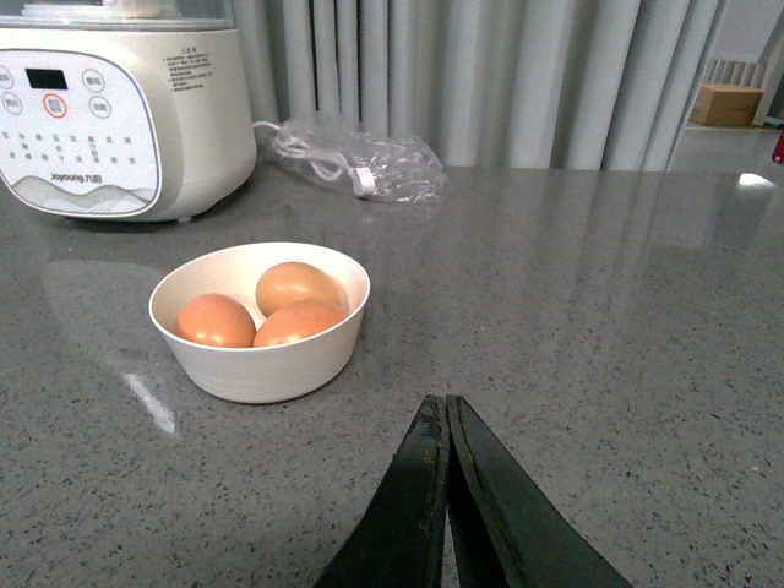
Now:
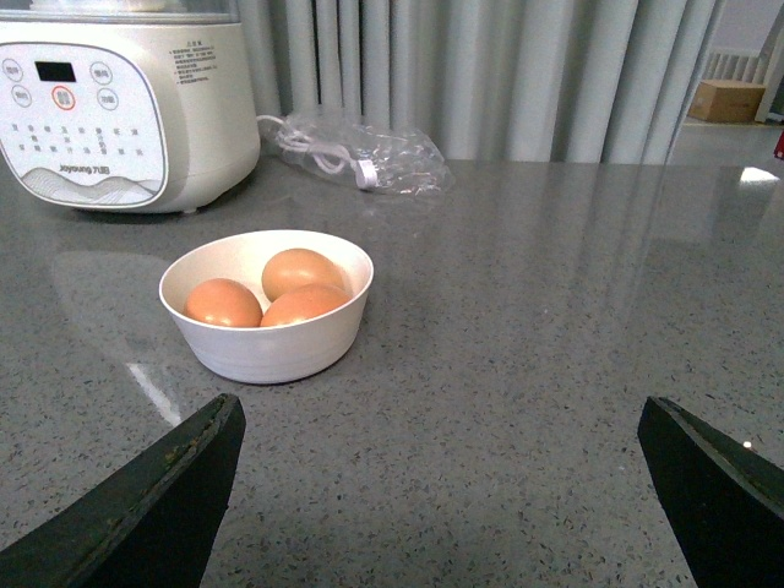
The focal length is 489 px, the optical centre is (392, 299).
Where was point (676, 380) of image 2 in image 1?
[681, 399]
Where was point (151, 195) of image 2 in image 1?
[144, 204]
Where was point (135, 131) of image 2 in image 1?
[128, 139]
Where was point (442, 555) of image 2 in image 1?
out of view
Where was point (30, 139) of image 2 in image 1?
[20, 146]
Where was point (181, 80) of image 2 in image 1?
[175, 87]
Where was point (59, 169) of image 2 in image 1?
[50, 178]
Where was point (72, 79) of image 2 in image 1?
[64, 86]
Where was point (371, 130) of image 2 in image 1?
[369, 137]
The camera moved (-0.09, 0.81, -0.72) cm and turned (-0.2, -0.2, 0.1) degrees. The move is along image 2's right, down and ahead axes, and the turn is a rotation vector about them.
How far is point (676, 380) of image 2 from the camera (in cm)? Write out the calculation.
Match in image 1: (681, 399)
Lens distortion: small
Corrected for the turn = (681, 399) rotated by (0.2, 0.2, -0.1) degrees = (683, 397)
Parallax in y = 397 - 380 = 17 px
Pixels from centre = 397 - 299 = 98 px
Depth = (focal length * move down - pixels from centre * move ahead) / parallax = (489 * 0.81 - 98 * (-0.72)) / 17 = (396.09 - (-70.56)) / 17 = 466.65 / 17 = 27.4 cm
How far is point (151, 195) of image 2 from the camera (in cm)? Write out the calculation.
Match in image 1: (144, 204)
Lens distortion: small
Corrected for the turn = (144, 204) rotated by (0.2, 0.2, -0.1) degrees = (146, 203)
Parallax in y = 203 - 195 = 8 px, too small to triangulate
Depth: about 42.3 cm
